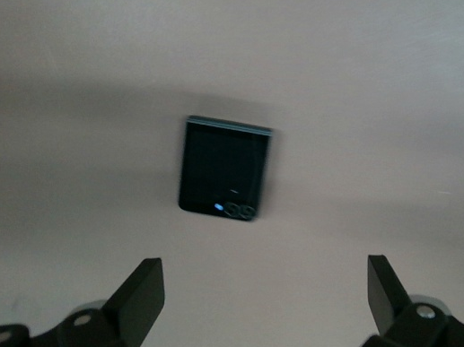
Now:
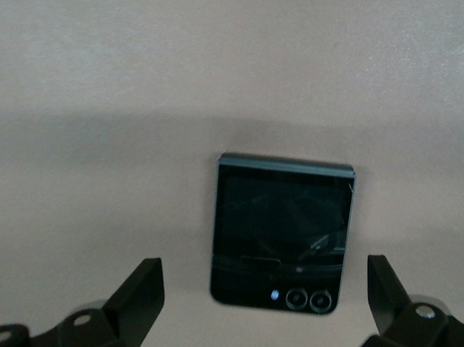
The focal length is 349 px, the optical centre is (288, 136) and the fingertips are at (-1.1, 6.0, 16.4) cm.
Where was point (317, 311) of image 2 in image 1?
[245, 218]
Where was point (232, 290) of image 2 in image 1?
[192, 201]
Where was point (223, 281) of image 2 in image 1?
[187, 197]
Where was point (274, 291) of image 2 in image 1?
[218, 204]
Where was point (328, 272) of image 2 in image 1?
[251, 193]
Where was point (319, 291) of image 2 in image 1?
[246, 206]
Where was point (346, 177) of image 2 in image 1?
[266, 135]
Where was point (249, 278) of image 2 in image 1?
[203, 194]
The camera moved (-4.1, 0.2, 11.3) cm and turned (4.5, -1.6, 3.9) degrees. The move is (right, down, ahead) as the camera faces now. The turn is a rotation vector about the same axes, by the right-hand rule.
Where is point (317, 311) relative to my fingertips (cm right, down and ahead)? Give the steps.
Match in image 1: (245, 218)
Lens distortion: small
Without the rotation = (245, 218) rotated by (-4.5, 1.6, -3.9) degrees = (261, 250)
Parallax in y = 250 − 311 = -61 px
Pixels from centre = 250 − 136 = 114 px
Depth = (focal length × move down − pixels from centre × move ahead) / parallax = (349 × 0.2 − 114 × 11.3) / (-61) = (69.8 − 1288.2) / (-61) = -1218.4 / (-61) = 20.0 cm
Right of the camera = (x − centre x) × depth / focal length = (317 − 288) × 20.0 / 349 = 1.7 cm
Down from the camera = (y − centre y) × depth / focal length = (311 − 136) × 20.0 / 349 = 10.0 cm
From the fingertips = (right, down, depth) − fingertips = (1.7, 10.0, 20.0) − (-1.1, 6.0, 16.4) = (2.8, 4.0, 3.6) cm
Between the fingers? no
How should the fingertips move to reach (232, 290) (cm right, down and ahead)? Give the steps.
Match in image 1: (192, 201)
Lens distortion: small
Without the rotation = (192, 201) rotated by (-4.5, 1.6, -3.9) degrees = (206, 235)
Parallax in y = 235 − 290 = -55 px
Pixels from centre = 235 − 136 = 99 px
Depth = (focal length × move down − pixels from centre × move ahead) / parallax = (349 × 0.2 − 99 × 11.3) / (-55) = (69.8 − 1118.7) / (-55) = -1048.9 / (-55) = 19.1 cm
Right of the camera = (x − centre x) × depth / focal length = (232 − 288) × 19.1 / 349 = -3.1 cm
Down from the camera = (y − centre y) × depth / focal length = (290 − 136) × 19.1 / 349 = 8.4 cm
From the fingertips = (right, down, depth) − fingertips = (-3.1, 8.4, 19.1) − (-1.1, 6.0, 16.4) = (-2.0, 2.4, 2.7) cm
Between the fingers? no
